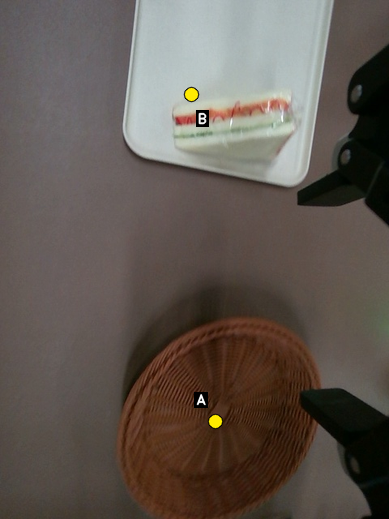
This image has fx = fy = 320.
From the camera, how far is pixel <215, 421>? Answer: 45.2 cm
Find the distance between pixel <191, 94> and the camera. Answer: 39.7 cm
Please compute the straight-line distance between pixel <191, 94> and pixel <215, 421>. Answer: 44.8 cm
